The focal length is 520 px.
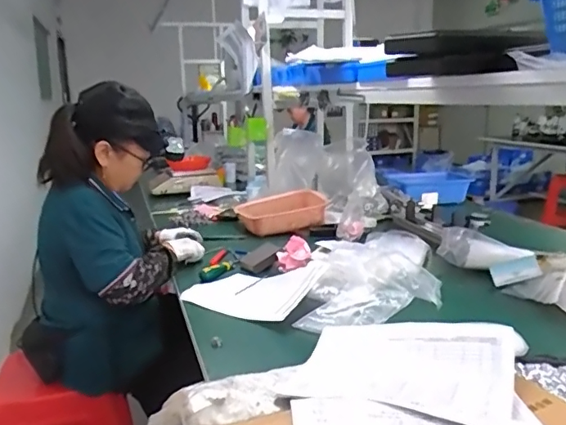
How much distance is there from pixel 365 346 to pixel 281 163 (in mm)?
1025

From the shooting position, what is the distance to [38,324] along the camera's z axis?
132.5cm

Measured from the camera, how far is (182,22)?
2678mm

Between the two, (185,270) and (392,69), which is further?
(185,270)

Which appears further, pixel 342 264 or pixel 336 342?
pixel 342 264

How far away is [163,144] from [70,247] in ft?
1.069

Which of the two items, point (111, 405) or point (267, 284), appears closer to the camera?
point (267, 284)

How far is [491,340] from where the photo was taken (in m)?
0.734

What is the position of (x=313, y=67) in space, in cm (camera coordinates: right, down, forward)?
(8.0, -37.9, 136.6)

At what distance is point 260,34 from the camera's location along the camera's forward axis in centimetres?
168.1

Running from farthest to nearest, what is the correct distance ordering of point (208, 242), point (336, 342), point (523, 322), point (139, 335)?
point (208, 242)
point (139, 335)
point (523, 322)
point (336, 342)

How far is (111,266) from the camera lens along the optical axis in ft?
4.001

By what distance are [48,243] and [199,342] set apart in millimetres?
511

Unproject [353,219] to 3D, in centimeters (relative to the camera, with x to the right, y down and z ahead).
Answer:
(20.9, 2.1, 154.2)

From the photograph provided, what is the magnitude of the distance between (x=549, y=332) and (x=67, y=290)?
1086mm

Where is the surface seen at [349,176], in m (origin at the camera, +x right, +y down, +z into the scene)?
(0.232, -0.127, 1.820)

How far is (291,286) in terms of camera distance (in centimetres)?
114.3

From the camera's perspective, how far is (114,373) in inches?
52.29

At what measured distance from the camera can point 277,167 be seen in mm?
1741

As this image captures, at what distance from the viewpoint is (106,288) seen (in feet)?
3.824

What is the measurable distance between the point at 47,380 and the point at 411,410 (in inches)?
40.68

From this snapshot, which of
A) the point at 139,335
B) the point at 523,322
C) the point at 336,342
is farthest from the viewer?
the point at 139,335

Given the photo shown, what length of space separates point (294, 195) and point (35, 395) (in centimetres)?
95.4
